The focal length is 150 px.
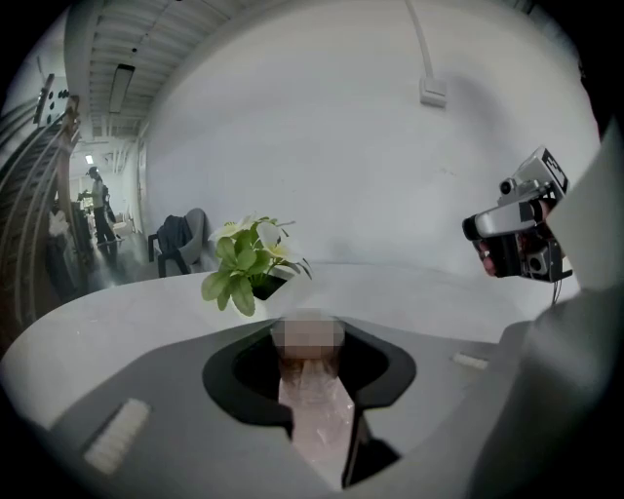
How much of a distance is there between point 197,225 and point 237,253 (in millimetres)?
944

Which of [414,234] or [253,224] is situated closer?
[253,224]

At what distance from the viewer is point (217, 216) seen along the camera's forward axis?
2.628 ft

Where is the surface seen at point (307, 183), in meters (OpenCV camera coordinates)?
(-0.009, -0.244, 0.531)

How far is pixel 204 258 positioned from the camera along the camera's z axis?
1.010 meters

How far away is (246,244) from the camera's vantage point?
140 mm

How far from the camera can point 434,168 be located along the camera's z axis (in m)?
0.347

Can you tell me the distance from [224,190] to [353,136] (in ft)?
2.270

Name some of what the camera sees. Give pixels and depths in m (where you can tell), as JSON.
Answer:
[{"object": "flower plant", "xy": [248, 263], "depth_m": 0.138}, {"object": "small clear pinkish bottle", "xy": [314, 415]}]

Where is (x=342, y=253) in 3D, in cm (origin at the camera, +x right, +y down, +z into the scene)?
(12.5, 2.3, 55.5)

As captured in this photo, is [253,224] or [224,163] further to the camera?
[224,163]

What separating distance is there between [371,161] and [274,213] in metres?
0.437

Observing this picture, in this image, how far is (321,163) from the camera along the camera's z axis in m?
0.489

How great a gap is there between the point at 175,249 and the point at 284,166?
27.62 inches

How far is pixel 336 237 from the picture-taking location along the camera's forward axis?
0.546 m

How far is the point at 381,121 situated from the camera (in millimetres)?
365

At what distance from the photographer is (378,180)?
0.432 metres

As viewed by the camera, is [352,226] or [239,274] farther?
[352,226]
